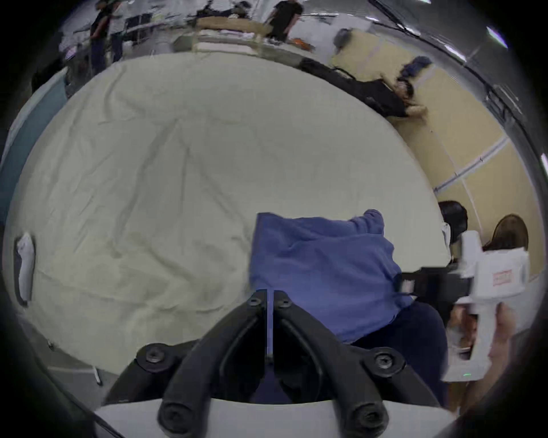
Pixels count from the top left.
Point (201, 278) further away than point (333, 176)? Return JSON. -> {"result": false}
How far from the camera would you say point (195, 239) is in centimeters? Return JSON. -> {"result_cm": 18.9}
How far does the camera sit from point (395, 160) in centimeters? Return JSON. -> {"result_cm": 56.4}
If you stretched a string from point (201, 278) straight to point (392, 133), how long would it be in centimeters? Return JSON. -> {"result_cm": 130.1}
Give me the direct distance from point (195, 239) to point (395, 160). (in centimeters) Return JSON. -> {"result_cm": 79.8}
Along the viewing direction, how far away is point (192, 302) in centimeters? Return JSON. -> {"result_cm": 16.0}
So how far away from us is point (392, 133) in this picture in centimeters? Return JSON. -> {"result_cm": 82.4}
